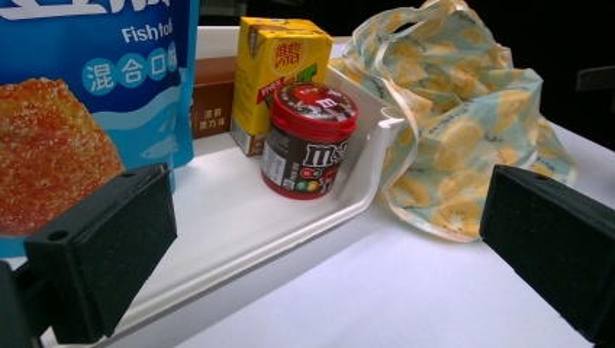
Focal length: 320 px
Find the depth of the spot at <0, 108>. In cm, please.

12.2 centimetres

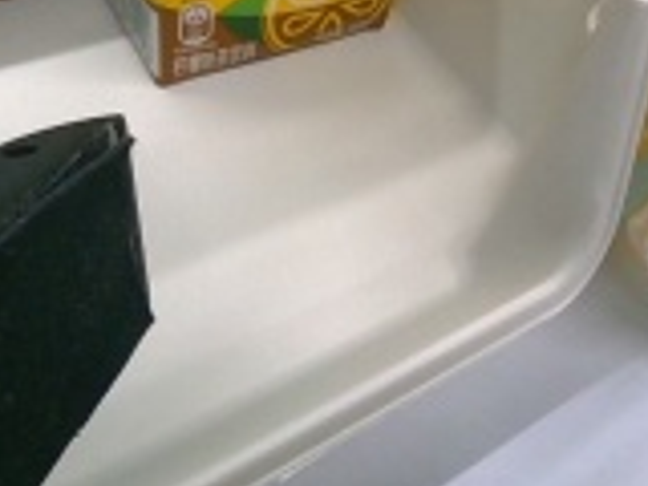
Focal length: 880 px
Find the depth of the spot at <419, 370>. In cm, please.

15.1 centimetres

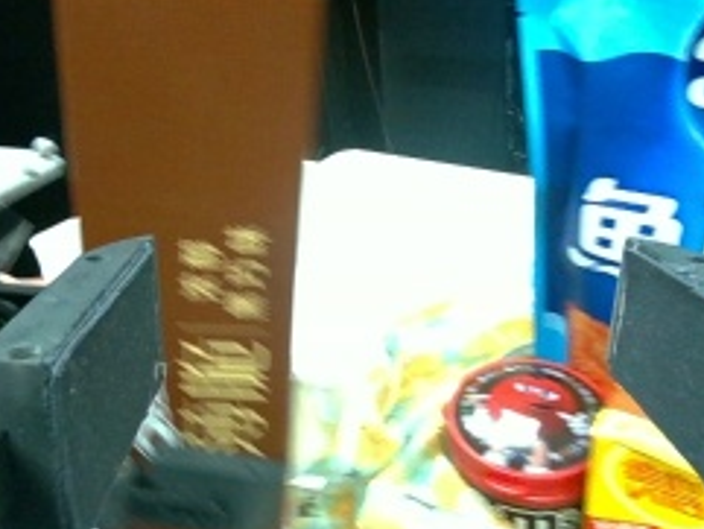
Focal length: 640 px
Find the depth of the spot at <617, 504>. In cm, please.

21.2 centimetres

